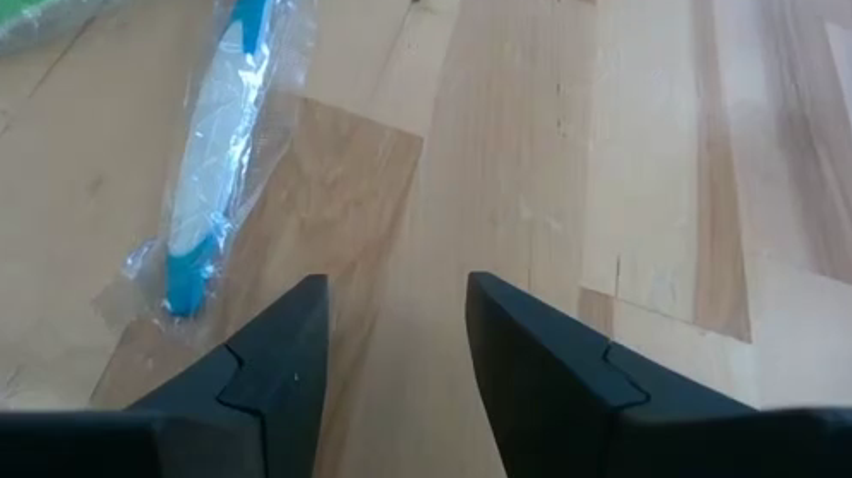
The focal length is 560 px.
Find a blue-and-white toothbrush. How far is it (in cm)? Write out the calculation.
Location: (230, 98)
Endpoints: (193, 113), (252, 127)
Apparent span = √((252 − 193)² + (127 − 113)²) = 61 px
Actual span ≈ 1.4 cm
Distance = focal length × actual span ÷ apparent span = 560 × 1.4 ÷ 61 = 12.9 cm
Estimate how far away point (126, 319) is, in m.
0.106
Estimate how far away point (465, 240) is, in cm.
12.8
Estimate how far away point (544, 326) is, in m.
0.080
